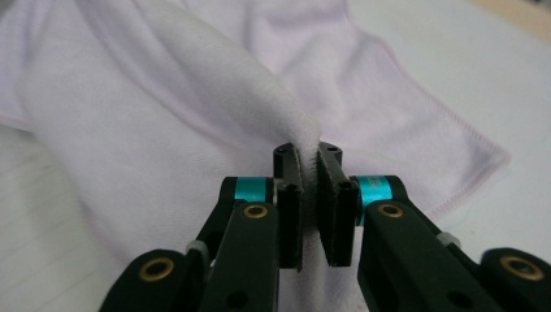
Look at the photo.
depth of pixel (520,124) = 18 centimetres
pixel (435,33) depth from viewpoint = 22 centimetres
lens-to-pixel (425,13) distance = 23 centimetres
